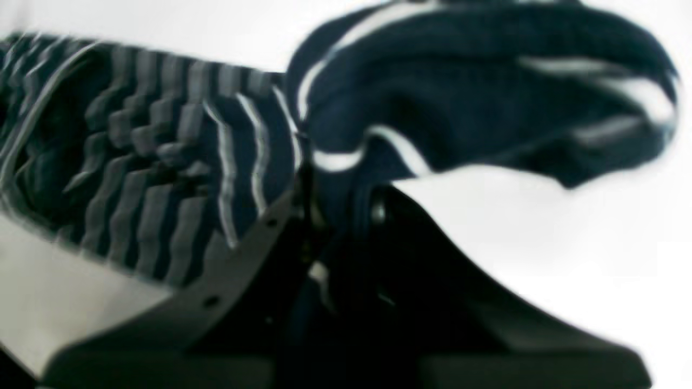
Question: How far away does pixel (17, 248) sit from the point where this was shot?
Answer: 10.9 in

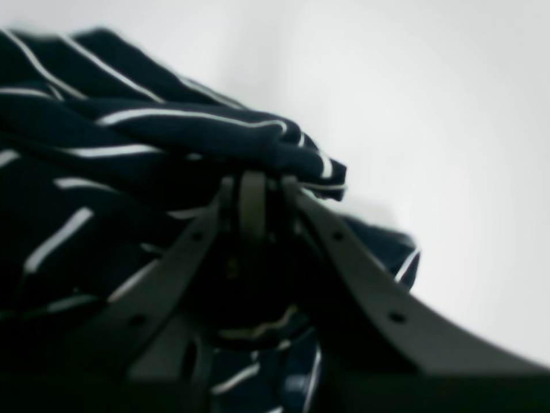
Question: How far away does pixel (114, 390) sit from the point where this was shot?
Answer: 1.4 in

